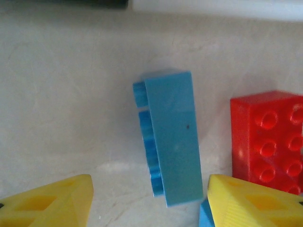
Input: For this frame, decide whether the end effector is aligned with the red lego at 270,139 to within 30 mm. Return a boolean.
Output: False
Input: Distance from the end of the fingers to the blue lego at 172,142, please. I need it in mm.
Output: Around 27 mm
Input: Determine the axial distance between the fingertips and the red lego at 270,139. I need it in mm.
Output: Around 14 mm
